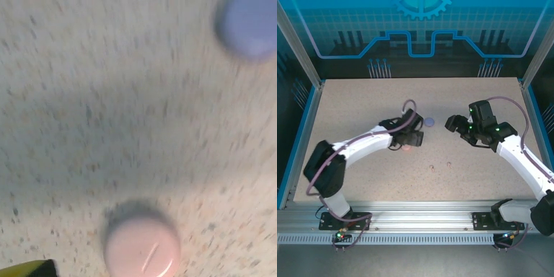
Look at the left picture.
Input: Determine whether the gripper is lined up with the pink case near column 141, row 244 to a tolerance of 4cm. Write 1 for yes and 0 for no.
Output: 0
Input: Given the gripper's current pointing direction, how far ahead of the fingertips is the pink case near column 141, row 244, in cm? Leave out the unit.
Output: 7.4
